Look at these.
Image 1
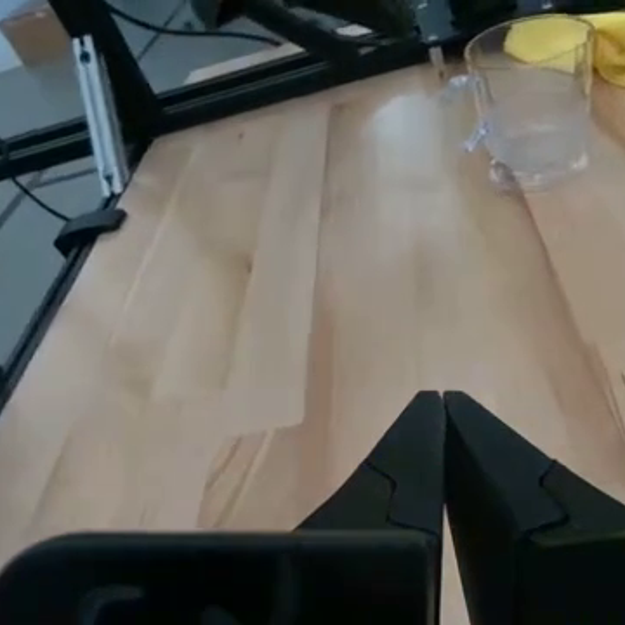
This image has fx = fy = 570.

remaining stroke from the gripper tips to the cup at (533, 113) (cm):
26
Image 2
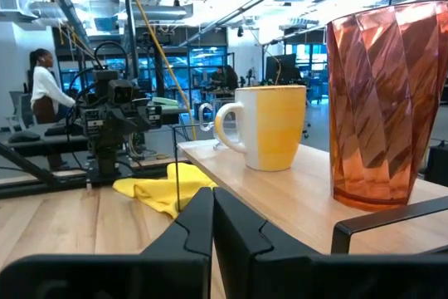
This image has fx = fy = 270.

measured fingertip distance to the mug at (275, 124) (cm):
22
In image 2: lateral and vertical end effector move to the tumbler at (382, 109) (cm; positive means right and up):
(13, 1)
